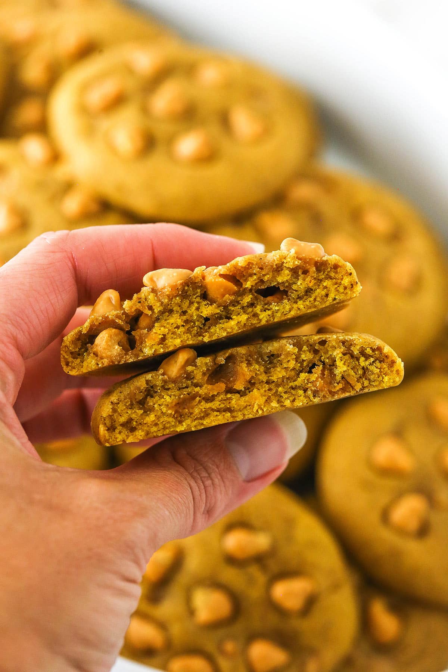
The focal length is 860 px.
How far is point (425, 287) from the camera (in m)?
0.272
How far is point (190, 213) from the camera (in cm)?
25.8
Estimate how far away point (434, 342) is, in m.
0.277
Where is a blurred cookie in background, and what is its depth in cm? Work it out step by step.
Position in the image: (180, 130)
Endpoints: (49, 113), (315, 146)
Size in the image = √((315 − 49)² + (146 − 113)²) = 268 px
Physical size ≈ 8.4 cm
Distance = focal length × physical size ÷ size in the image = 860 × 8.4 ÷ 268 = 27.0 cm
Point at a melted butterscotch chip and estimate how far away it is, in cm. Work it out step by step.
Position in the image: (246, 543)
Endpoints: (221, 544), (272, 542)
Size in the image = √((272 − 221)² + (544 − 542)²) = 51 px
Physical size ≈ 1.4 cm
Distance = focal length × physical size ÷ size in the image = 860 × 1.4 ÷ 51 = 23.6 cm
